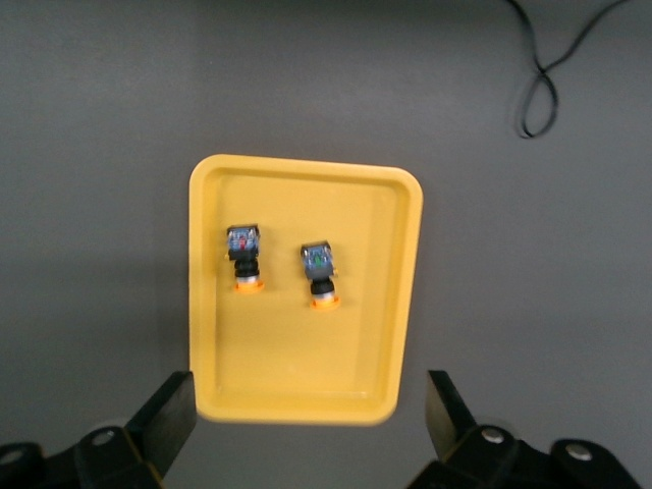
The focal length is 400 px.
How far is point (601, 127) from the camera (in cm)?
48.2
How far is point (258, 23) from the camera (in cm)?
43.4
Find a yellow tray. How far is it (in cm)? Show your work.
Pixel: (275, 361)
Edges: (189, 287), (410, 292)
Size in pixels = √((410 − 189)² + (292 − 287)²) = 221 px
True size ≈ 26.6 cm
Distance from the camera = focal length × true size / size in pixels = 400 × 26.6 / 221 = 48.1 cm
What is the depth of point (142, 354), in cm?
51.3
